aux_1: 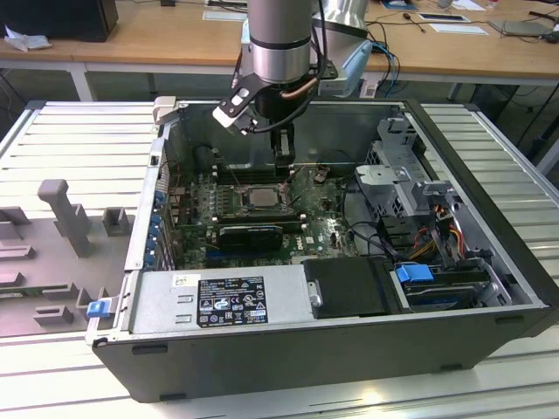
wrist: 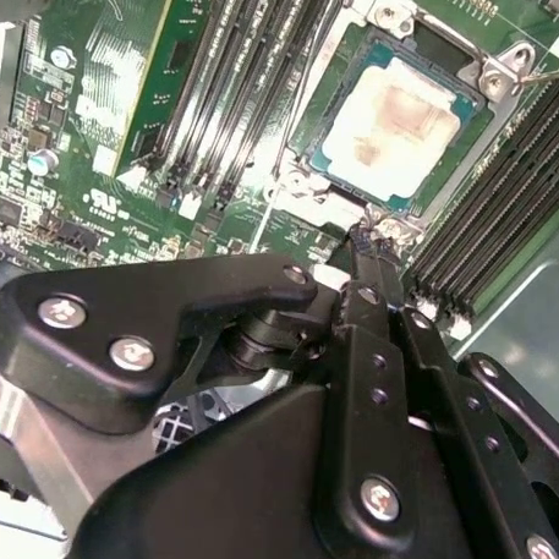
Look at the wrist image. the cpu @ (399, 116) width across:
0.043 meters
